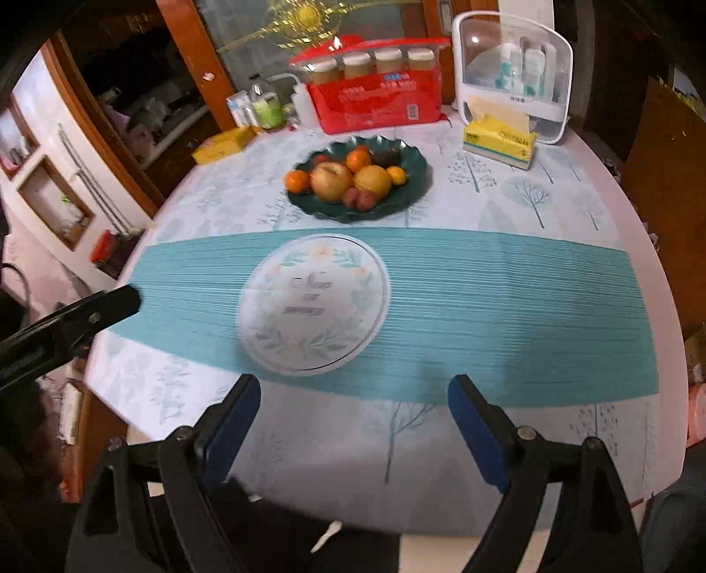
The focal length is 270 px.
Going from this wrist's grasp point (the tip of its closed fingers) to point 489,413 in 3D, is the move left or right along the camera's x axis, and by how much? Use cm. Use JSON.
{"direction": "right", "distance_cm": 4.8}

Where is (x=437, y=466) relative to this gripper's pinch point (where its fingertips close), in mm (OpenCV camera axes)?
(77, 116, 82)

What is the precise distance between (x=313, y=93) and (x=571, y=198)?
0.547 meters

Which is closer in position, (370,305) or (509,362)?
(509,362)

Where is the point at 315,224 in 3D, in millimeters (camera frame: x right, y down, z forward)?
(-58, -120, 395)

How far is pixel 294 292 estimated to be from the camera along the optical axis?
1.114 feet

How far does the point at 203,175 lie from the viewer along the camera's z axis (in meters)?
0.616

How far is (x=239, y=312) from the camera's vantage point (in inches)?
13.51

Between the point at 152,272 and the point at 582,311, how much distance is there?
0.735 meters

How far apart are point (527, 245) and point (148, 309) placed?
0.631 m

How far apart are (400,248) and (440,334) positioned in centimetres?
12.7

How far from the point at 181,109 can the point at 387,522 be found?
2.167m

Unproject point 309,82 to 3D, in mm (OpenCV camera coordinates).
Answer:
(-94, -462, 418)

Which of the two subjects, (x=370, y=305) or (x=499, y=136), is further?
(x=499, y=136)

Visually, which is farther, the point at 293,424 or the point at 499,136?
the point at 499,136

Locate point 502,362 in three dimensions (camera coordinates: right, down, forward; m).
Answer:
(0.154, 0.061, 0.244)

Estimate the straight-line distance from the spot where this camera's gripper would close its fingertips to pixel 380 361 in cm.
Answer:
14.9

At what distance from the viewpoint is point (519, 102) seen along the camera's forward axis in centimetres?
34.4

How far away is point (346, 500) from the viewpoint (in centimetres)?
21.0

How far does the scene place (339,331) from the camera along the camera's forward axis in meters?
0.301

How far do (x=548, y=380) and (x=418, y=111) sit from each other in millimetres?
570

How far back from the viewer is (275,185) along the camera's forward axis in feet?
1.576

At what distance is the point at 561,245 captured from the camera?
0.291 metres

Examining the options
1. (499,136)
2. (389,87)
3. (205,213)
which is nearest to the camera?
(499,136)

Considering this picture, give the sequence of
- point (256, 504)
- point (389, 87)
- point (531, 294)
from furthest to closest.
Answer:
point (389, 87), point (531, 294), point (256, 504)

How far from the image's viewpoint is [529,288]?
27.4 centimetres

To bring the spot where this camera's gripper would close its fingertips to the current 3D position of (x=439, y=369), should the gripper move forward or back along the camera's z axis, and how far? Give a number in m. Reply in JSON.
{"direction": "forward", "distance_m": 0.128}
